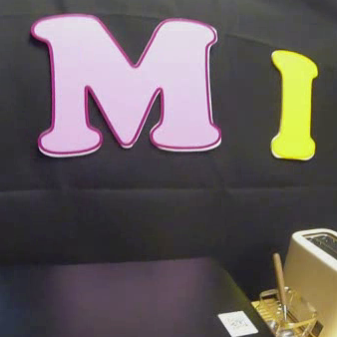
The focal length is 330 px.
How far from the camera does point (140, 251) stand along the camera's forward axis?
2.172 feet

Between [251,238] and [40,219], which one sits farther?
[251,238]

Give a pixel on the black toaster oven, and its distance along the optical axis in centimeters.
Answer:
(98, 324), 25.8 centimeters

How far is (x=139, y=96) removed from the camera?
0.614 metres

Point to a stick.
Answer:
[279,278]

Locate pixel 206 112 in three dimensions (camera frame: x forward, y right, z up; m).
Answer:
(0.671, 0.081, 0.135)

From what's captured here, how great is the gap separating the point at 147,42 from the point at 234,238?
523 mm

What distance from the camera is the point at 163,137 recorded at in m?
0.643

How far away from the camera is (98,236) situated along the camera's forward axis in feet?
2.041

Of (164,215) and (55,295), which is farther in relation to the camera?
(164,215)

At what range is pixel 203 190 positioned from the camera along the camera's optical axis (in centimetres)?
69.4

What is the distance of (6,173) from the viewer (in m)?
0.542

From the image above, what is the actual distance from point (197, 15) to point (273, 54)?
20.9 cm

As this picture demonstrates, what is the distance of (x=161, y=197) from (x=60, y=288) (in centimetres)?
36.7

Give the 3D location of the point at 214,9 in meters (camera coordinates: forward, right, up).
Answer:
(0.649, 0.124, 0.410)

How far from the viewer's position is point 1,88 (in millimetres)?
518

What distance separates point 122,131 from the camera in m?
0.612

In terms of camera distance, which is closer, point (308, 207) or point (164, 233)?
point (164, 233)

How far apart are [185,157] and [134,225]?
190mm
